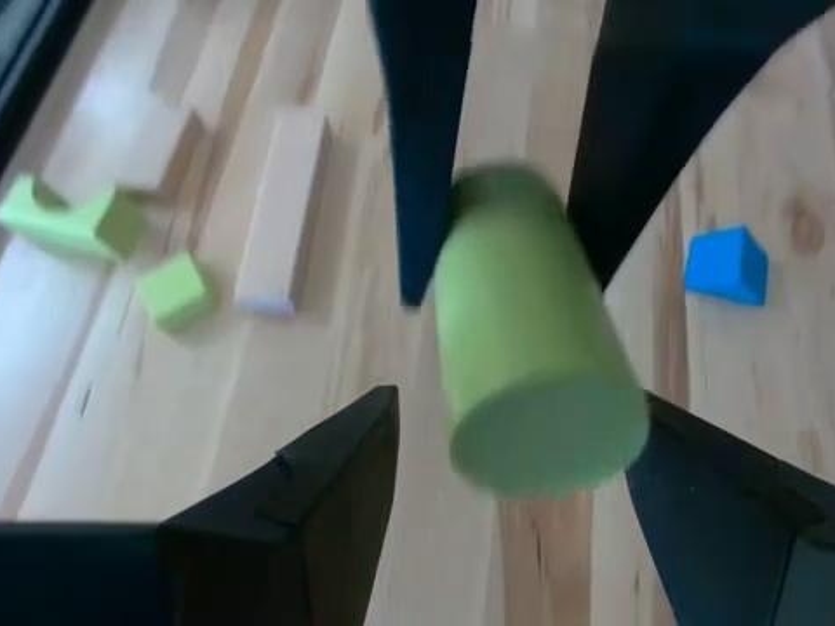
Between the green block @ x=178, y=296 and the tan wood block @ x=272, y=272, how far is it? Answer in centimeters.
4.8
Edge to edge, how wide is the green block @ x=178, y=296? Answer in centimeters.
3.2
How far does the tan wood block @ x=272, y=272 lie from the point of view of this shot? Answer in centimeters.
30.3
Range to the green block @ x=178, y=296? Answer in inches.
11.4
